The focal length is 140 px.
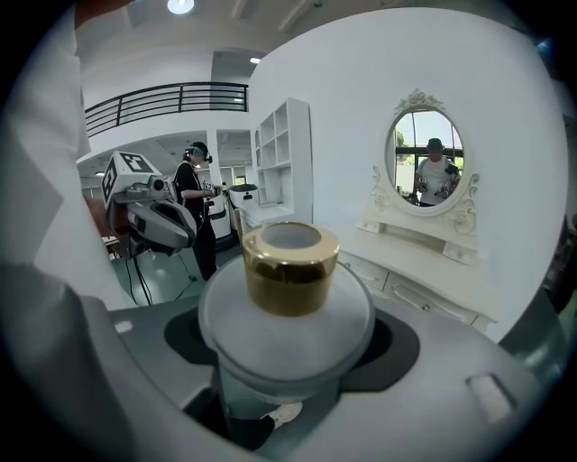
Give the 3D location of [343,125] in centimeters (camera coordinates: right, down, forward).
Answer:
(45.4, -84.9, 92.7)

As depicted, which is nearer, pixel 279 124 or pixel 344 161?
pixel 344 161

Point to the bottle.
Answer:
(286, 317)

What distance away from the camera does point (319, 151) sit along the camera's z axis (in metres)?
1.248

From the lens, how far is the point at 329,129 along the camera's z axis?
1061 mm

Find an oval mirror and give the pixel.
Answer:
[430,170]

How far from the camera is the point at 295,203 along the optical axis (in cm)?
139.4

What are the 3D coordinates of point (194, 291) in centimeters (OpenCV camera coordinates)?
(-116.8, 78.2, 139.5)

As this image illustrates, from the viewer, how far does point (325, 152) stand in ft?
3.895

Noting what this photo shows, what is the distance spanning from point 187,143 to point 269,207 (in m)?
3.168

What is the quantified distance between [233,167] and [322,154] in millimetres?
3325

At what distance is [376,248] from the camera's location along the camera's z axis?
63.2 centimetres

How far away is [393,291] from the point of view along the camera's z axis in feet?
1.581

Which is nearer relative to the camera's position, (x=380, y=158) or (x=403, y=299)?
(x=403, y=299)

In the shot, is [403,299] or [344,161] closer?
[403,299]

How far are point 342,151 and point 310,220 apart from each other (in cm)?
80.8

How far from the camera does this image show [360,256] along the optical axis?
1.963ft

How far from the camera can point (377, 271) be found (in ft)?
1.802

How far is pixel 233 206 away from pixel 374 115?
8.164ft
